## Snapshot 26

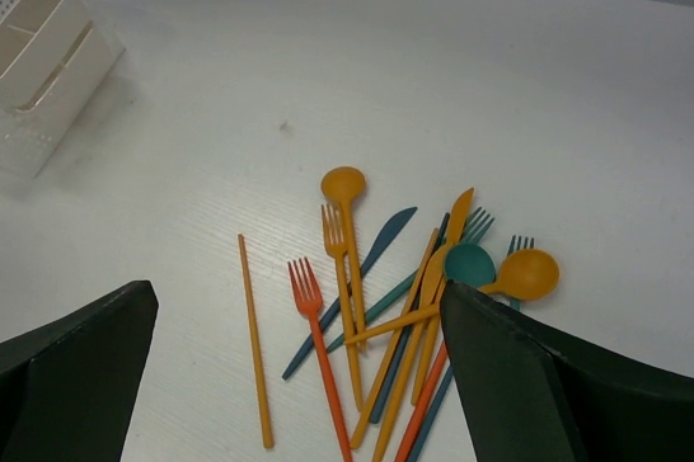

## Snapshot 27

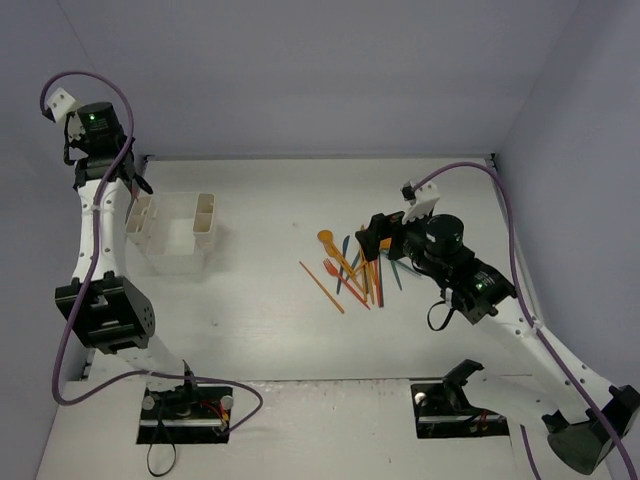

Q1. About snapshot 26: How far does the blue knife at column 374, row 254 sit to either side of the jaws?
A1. Right by 6.8 centimetres.

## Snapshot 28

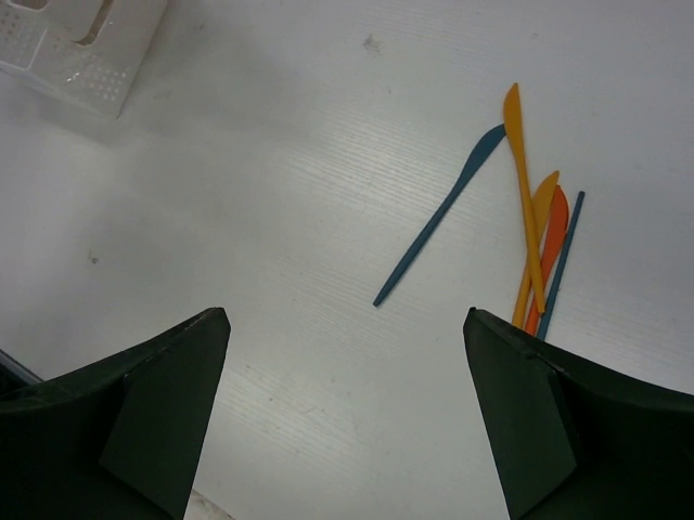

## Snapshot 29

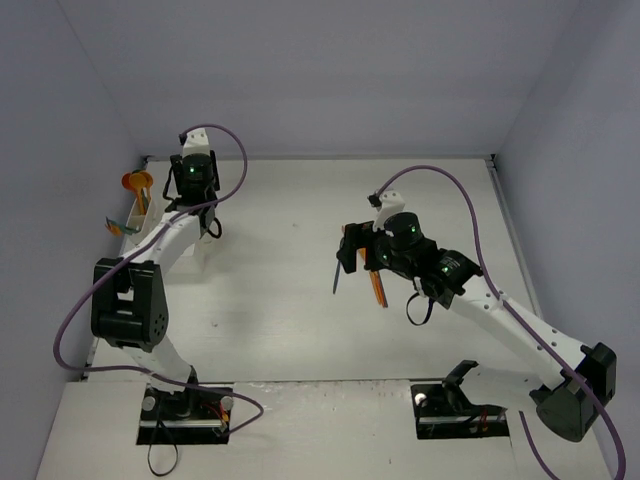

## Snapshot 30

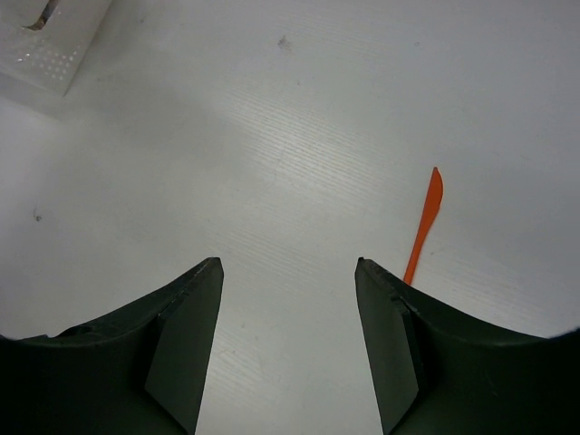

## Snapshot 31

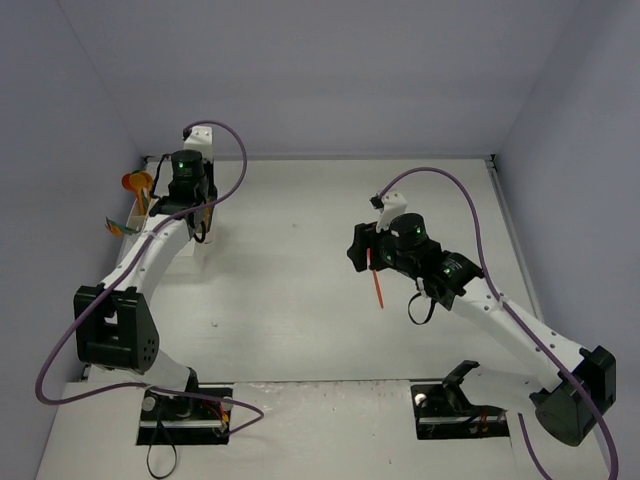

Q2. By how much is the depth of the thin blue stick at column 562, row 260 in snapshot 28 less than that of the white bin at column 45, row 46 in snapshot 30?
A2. 6.9 centimetres.

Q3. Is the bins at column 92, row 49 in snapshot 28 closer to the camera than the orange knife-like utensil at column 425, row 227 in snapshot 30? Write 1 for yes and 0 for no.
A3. 0

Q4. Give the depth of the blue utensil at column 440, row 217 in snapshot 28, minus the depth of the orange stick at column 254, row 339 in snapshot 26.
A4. -7.4 centimetres.

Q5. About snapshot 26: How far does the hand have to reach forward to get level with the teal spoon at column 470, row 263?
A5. 15.9 centimetres.

